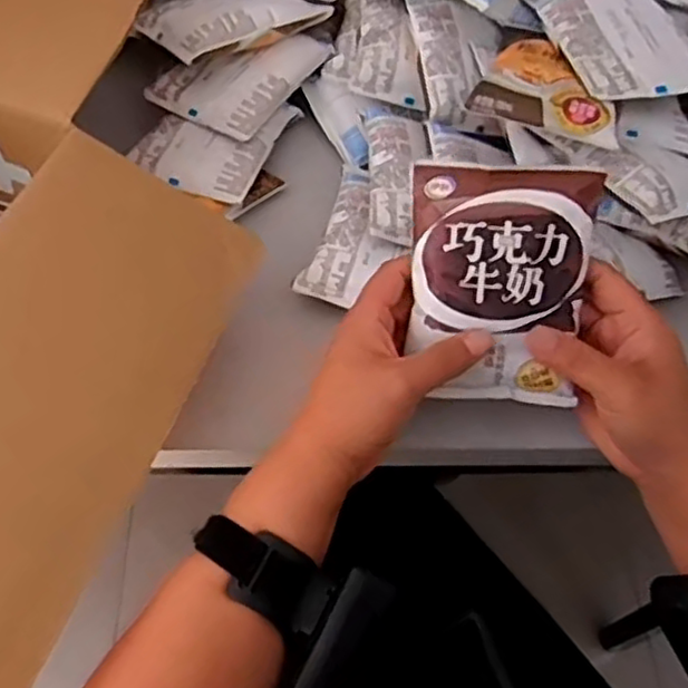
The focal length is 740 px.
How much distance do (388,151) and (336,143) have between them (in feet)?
0.227

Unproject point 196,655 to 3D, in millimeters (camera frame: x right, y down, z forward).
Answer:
(-69, 144, 342)

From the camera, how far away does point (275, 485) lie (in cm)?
37.9

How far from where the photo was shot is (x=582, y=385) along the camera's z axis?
0.408 m

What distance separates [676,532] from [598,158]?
234 millimetres

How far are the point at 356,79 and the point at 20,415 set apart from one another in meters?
0.350

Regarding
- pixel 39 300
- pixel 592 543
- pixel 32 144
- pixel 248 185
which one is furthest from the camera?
pixel 592 543

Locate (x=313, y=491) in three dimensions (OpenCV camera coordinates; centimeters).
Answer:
(-1.6, 7.5, 37.9)

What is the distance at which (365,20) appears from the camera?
56.7 cm

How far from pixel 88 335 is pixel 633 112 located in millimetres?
380

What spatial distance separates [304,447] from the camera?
385 millimetres

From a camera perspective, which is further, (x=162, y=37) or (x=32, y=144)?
(x=162, y=37)

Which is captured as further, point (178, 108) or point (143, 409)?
point (178, 108)

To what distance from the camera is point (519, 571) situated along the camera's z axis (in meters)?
1.135

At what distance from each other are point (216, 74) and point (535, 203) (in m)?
0.283

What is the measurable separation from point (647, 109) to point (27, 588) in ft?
1.546

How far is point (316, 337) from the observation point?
0.481m

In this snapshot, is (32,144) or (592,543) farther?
(592,543)

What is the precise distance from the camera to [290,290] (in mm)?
482

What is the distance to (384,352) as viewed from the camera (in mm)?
399

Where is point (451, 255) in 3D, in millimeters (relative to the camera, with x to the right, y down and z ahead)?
(57, -48, 407)

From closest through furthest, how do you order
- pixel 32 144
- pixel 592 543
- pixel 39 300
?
pixel 39 300
pixel 32 144
pixel 592 543

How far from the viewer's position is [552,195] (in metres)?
0.398
